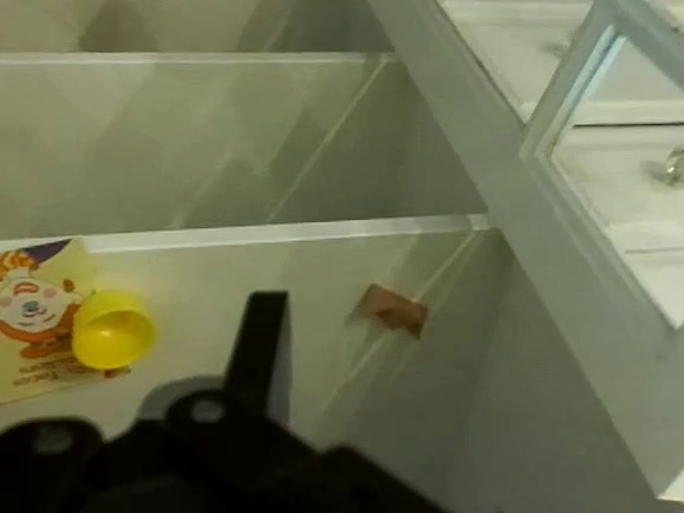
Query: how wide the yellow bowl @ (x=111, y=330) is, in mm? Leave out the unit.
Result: 58
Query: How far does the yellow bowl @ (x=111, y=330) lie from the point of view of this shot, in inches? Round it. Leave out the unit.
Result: 25
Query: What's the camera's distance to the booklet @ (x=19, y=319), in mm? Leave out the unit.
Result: 634
